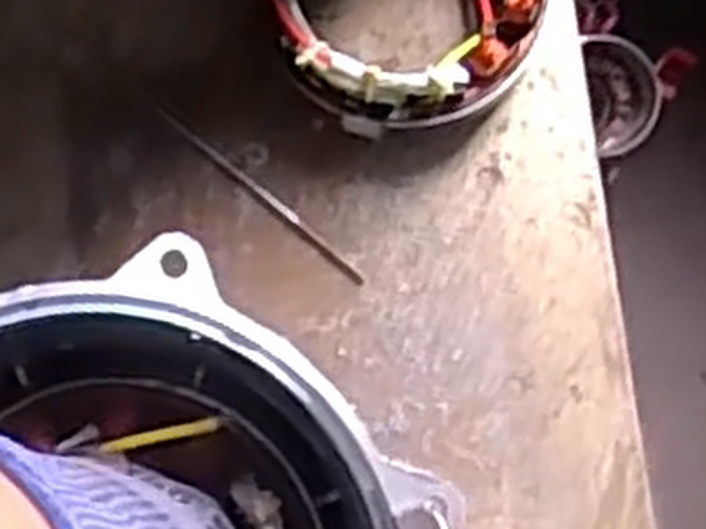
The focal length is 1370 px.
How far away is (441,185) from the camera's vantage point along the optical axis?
564mm

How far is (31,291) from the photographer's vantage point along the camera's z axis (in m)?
0.324

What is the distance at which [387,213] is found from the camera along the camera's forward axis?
1.844 feet

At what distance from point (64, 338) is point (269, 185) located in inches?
8.08

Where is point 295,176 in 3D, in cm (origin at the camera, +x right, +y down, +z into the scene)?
(-2.4, -3.6, 56.3)

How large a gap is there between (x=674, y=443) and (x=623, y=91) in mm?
406

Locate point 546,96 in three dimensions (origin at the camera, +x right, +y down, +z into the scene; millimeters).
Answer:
(78, -69, 570)

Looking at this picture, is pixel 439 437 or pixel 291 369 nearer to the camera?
pixel 291 369

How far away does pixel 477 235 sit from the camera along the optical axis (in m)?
0.560

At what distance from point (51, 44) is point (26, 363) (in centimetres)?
22.5

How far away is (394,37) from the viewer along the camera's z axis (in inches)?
22.53

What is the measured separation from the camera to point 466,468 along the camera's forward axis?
547mm

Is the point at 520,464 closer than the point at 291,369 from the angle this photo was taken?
No

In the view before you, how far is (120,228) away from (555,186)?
0.177m

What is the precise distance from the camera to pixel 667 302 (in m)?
1.432

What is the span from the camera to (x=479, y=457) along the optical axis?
54.6 cm

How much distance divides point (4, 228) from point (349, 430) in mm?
269

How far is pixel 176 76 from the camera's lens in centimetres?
56.1

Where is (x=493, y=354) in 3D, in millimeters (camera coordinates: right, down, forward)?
(55, 36, 552)
